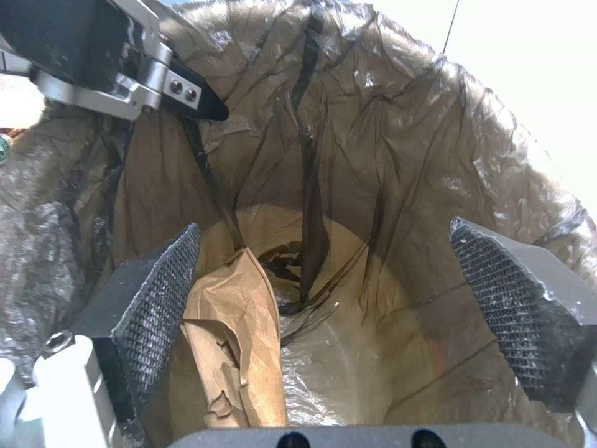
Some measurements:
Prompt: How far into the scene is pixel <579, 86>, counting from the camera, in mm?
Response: roughly 729mm

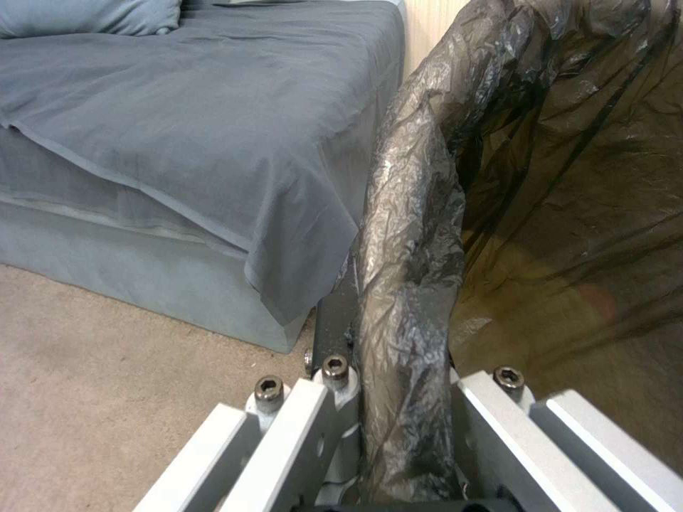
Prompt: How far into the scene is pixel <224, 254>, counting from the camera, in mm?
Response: roughly 489mm

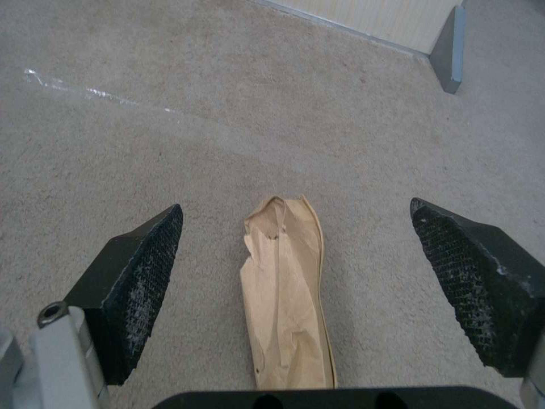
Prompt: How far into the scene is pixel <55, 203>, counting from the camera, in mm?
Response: roughly 280mm

